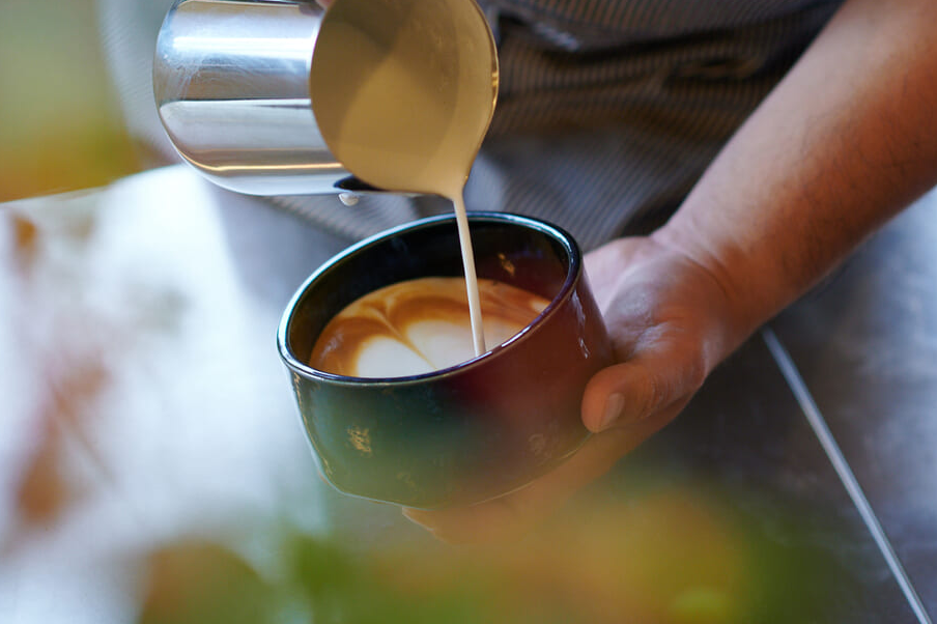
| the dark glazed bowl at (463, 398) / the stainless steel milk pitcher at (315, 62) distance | 121 mm |
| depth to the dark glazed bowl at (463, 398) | 480 mm |
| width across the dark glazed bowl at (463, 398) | 109 mm |
